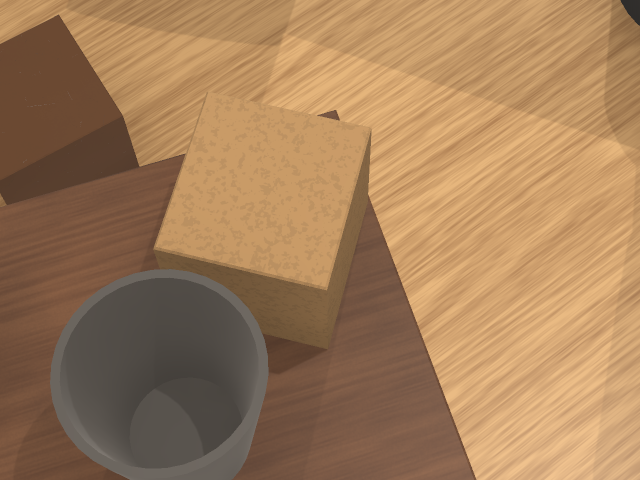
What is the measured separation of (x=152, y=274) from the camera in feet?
1.302

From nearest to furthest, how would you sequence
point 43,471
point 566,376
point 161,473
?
point 161,473
point 43,471
point 566,376

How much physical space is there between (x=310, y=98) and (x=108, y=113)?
0.112 metres

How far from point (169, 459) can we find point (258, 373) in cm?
8.3

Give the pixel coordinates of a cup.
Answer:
[161,377]

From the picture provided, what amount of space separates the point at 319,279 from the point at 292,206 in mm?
29

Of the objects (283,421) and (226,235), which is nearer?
(226,235)

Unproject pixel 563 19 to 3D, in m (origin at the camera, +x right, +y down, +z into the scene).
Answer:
(0.121, -0.109, 0.607)

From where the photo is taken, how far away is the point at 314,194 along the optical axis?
1.394 ft

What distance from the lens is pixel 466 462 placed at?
1.478ft

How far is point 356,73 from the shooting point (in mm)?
596

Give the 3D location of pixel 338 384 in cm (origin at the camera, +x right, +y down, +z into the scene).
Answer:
(0.7, 5.5, 46.3)

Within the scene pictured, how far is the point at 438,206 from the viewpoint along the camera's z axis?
22.31 inches

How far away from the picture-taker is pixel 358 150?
1.416 feet

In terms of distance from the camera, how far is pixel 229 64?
1.965 ft

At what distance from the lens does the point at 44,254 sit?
0.486 meters

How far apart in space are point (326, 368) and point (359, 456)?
3.6 cm

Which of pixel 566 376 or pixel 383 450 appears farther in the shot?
pixel 566 376
